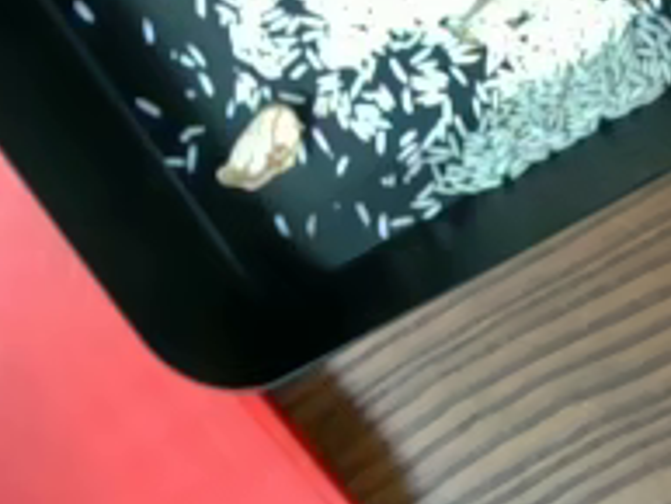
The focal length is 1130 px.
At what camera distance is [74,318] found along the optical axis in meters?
0.344

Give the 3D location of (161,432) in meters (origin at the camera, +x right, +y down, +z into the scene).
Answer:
(-0.048, 0.053, 0.351)

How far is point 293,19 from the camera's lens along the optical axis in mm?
292

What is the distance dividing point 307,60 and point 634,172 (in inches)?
3.60

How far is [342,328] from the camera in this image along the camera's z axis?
0.292m

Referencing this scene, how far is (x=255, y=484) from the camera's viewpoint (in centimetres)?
34.8

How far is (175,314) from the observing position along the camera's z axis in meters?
0.303

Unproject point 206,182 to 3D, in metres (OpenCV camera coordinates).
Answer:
(-0.032, -0.019, 0.317)

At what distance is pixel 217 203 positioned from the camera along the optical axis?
12.54 inches

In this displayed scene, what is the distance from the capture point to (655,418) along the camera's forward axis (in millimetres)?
307

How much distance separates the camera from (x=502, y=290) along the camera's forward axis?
0.307 metres

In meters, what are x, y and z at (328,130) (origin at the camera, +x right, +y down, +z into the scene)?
(0.000, -0.032, 0.301)

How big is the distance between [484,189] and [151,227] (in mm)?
87

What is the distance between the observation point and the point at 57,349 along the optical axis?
0.350m
